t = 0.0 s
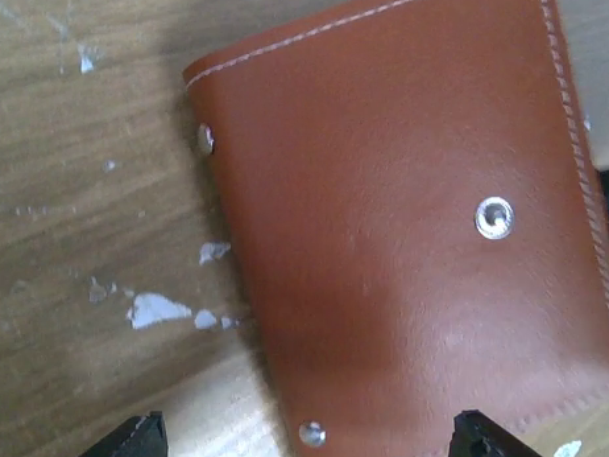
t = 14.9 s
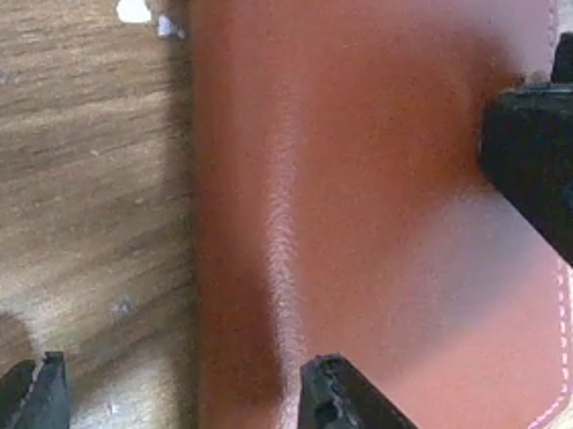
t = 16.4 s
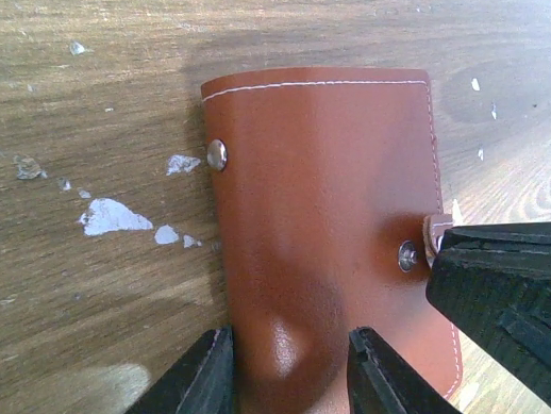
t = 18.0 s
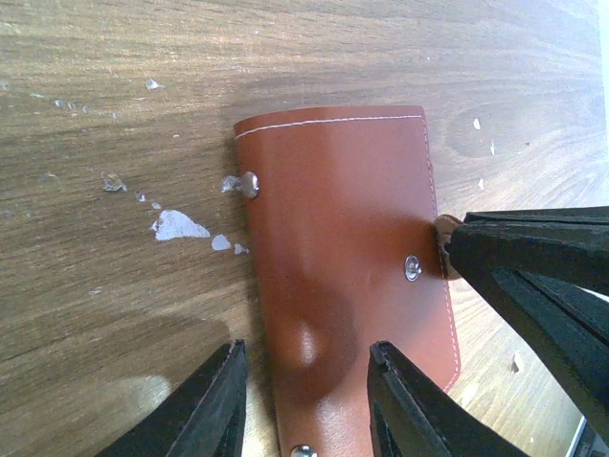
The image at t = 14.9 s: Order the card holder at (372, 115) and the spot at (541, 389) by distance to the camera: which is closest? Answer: The card holder at (372, 115)
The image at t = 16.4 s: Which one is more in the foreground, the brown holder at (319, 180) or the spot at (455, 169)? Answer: The brown holder at (319, 180)
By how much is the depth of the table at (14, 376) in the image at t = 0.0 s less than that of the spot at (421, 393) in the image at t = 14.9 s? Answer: 2.8 cm
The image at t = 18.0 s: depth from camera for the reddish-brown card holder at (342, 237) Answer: Around 9.9 cm
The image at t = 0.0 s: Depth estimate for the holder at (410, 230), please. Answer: Around 11.3 cm
